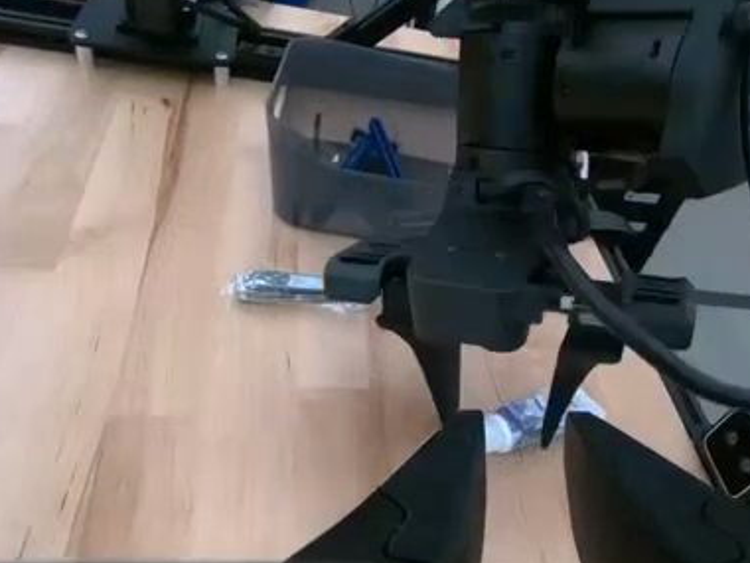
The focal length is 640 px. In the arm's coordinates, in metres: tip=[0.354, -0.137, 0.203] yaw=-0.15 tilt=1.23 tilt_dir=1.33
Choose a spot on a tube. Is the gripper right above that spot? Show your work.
Tube: pixel (522, 425)
Spot straight below the gripper: below the image
Gap right in the image ~ 0.064 m
Gap up in the image ~ 0.170 m
Image right, in the arm's axes = (cos(yaw), sin(yaw)) = (cos(-0.15), sin(-0.15)) = (0.989, -0.149)
Image up, in the arm's axes = (-sin(yaw), cos(yaw)) = (0.149, 0.989)
Move = gap right * image right + gap up * image up = 0.064 * (0.989, -0.149) + 0.170 * (0.149, 0.989) = (0.089, 0.159) m
Target = tip + move = (0.354, -0.137) + (0.089, 0.159) = (0.443, 0.022) m
Length of the move = sqrt(0.089**2 + 0.159**2) = 0.182 m
Lined up (within 0.02 m)? 0.182 >= 0.02, so no
